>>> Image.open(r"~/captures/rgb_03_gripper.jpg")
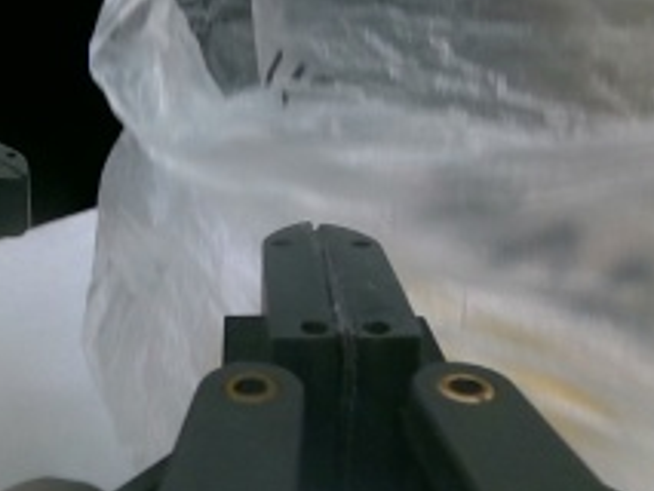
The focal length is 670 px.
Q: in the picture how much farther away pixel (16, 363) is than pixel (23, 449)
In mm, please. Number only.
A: 59
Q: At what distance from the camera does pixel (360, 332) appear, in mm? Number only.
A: 81
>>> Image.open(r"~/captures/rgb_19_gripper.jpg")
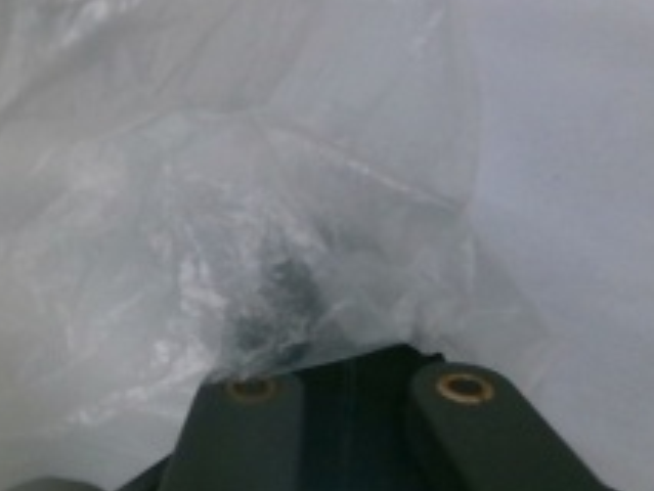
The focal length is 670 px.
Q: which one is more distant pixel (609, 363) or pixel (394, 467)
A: pixel (609, 363)
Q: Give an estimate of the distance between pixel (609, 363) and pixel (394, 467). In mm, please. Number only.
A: 72
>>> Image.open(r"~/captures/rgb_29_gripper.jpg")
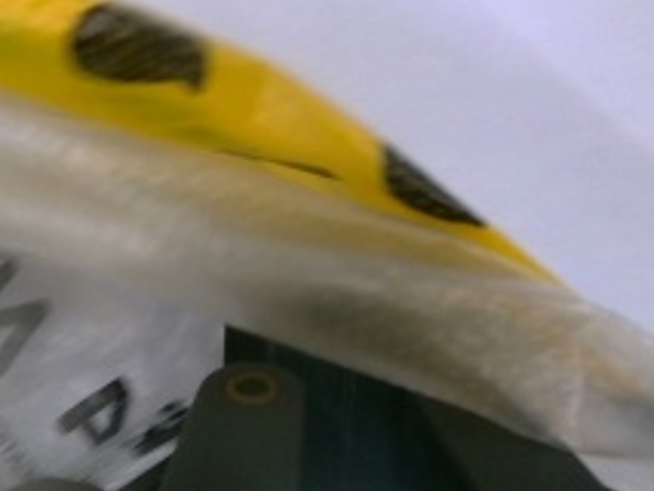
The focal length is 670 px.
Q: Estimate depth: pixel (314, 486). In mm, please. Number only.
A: 84
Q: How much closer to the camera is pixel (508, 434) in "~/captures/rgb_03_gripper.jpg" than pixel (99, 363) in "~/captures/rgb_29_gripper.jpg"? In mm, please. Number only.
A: 43
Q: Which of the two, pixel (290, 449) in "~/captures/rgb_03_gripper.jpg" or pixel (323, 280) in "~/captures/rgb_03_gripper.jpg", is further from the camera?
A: pixel (323, 280) in "~/captures/rgb_03_gripper.jpg"
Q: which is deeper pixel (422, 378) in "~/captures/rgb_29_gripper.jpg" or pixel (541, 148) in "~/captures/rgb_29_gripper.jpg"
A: pixel (541, 148) in "~/captures/rgb_29_gripper.jpg"
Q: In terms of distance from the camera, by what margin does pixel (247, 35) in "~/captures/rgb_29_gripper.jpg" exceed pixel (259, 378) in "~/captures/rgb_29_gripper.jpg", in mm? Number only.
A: 47
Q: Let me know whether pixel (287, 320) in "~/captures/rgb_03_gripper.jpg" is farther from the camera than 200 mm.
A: no
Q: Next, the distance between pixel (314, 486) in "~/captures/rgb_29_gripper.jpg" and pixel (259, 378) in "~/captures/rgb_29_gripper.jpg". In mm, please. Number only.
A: 19
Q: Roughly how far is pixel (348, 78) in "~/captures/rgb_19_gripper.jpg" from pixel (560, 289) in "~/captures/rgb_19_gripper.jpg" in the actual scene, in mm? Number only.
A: 57
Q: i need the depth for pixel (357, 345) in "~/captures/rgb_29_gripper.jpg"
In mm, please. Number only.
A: 87
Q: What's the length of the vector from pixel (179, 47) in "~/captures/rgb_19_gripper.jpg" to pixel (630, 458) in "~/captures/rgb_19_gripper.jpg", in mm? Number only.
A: 125
